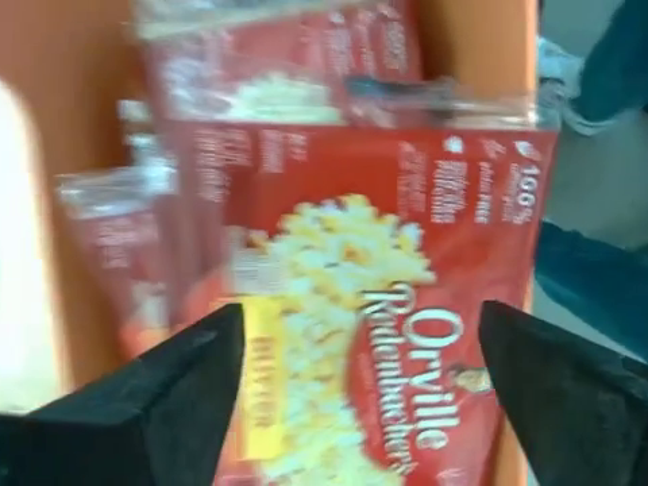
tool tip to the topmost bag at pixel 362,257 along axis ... 3.0 cm
